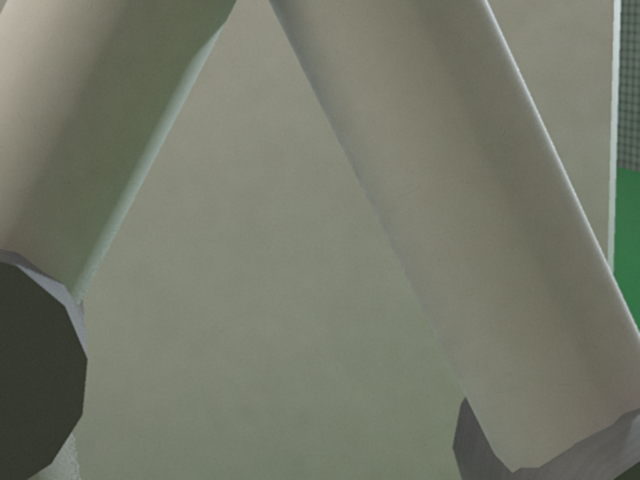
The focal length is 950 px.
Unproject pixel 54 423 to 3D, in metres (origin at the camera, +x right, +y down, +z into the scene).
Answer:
(-0.075, 0.052, 0.267)

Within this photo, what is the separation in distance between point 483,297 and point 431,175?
3.9 cm

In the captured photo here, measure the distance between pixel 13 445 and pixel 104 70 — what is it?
10.7 centimetres

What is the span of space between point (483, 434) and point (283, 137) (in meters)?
0.36

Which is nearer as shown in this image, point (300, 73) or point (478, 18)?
point (478, 18)

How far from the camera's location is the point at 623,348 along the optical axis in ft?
0.93

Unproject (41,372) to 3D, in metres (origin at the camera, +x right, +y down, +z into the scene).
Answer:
(-0.077, 0.037, 0.263)

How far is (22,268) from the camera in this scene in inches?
10.06

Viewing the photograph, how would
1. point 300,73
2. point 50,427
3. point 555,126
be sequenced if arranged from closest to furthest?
point 50,427 < point 555,126 < point 300,73

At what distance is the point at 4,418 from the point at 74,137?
8.0 centimetres

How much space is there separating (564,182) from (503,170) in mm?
25

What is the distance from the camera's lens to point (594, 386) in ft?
0.91

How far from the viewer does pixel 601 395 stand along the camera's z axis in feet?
0.91

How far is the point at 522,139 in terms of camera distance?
0.27 metres

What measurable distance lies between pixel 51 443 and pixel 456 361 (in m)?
0.12

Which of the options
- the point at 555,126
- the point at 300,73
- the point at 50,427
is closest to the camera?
the point at 50,427

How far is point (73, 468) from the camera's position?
310 millimetres

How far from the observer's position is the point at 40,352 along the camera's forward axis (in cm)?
26.1

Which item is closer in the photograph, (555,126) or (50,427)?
(50,427)

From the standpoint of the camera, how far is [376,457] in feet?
2.24

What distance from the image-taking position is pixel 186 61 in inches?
10.69

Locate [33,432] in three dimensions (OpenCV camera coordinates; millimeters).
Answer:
(-80, 54, 266)

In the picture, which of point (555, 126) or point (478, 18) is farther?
point (555, 126)
